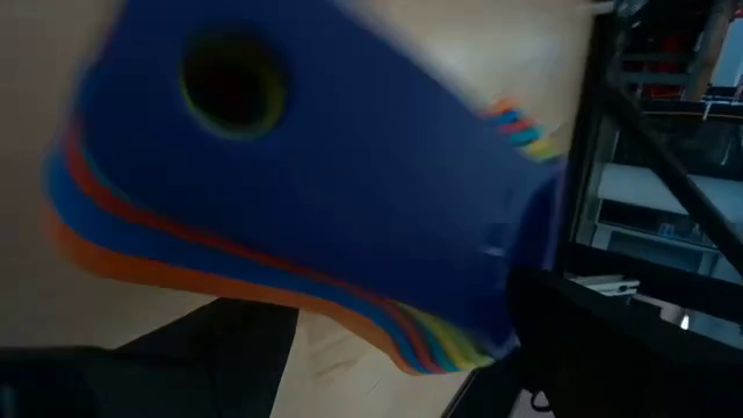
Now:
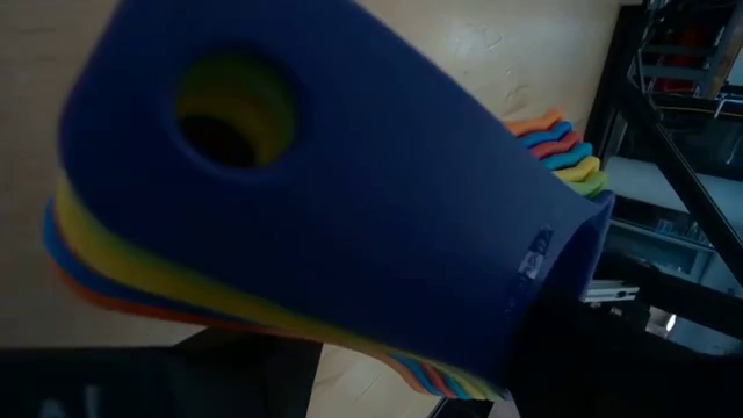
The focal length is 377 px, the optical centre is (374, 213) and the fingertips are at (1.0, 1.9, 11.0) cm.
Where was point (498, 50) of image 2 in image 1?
[481, 61]
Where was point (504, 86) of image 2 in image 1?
[487, 92]
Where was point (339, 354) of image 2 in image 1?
[350, 343]
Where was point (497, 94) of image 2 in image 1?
[480, 99]
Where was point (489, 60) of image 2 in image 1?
[472, 70]
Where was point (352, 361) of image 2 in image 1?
[362, 352]
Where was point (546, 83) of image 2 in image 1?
[528, 88]
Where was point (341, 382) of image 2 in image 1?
[354, 371]
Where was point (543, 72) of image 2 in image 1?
[525, 79]
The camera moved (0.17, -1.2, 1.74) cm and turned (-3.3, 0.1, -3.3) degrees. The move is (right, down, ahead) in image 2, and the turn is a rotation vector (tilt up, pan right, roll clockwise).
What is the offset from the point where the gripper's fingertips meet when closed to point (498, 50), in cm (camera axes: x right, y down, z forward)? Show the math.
Same point in image 1: (481, 61)
Lens distortion: small
With the camera's turn undone = (481, 61) rotated by (3.3, -0.1, 3.3) degrees = (492, 42)
Shift in y = 42 - 50 = -8 px, too small to triangulate
Depth ~ 19.5 cm
Right of the camera = (x - centre x) * depth / focal length = (498 - 374) * 19.5 / 377 = 6.4 cm
Down from the camera = (y - centre y) * depth / focal length = (50 - 213) * 19.5 / 377 = -8.4 cm
From the fingertips = (right, down, depth) - fingertips = (6.4, -8.4, 19.5) - (1.0, 1.9, 11.0) = (5.4, -10.3, 8.5) cm
Is that point where the fingertips would close? no
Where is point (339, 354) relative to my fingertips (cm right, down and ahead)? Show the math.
Same point in image 1: (350, 343)
Lens distortion: small
With the camera's turn undone = (350, 343) rotated by (3.3, -0.1, 3.3) degrees = (343, 318)
Shift in y = 318 - 354 = -36 px
Pixels from centre = 318 - 213 = 105 px
Depth = (focal length * move down - pixels from centre * move ahead) / shift = (377 * (-1.2) - 105 * 1.74) / (-36) = (-452.4 - 182.7) / (-36) = -635.1 / (-36) = 17.6 cm
Right of the camera = (x - centre x) * depth / focal length = (339 - 374) * 17.6 / 377 = -1.6 cm
Down from the camera = (y - centre y) * depth / focal length = (354 - 213) * 17.6 / 377 = 6.6 cm
From the fingertips = (right, down, depth) - fingertips = (-1.6, 6.6, 17.6) - (1.0, 1.9, 11.0) = (-2.6, 4.7, 6.6) cm
Is that point where the fingertips would close? no
